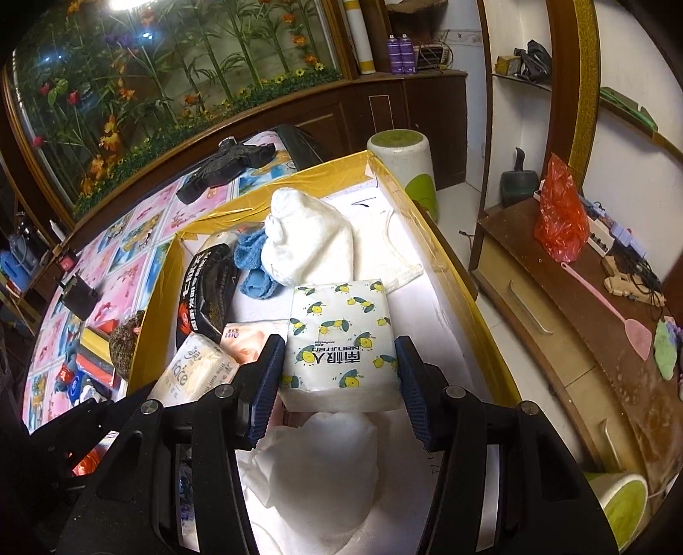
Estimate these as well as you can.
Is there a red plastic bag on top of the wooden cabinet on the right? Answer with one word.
Yes

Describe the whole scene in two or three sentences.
A black gripper with blue pads is positioned at a soft white package with a yellow and green print, above an open box edged with yellow tape that also holds white cloths, a small blue cloth and other packages. The box is in a cluttered room, next to a table with a colourful patterned cover. Behind it is a large framed panel with flowers and tall green stems, and to the right is a wooden cabinet with a red plastic bag and a pink fly swatter on it.

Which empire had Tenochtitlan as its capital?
The Aztec Empire

Compute the depth of the point at column 338, row 503 in camera coordinates. Tell me briefly.
8.1 centimetres.

Based on this photo, what's the distance between the white stool near column 406, row 167 and the low wooden cabinet near column 555, row 299? Tell me briefly.
Straight line: 72.9 centimetres.

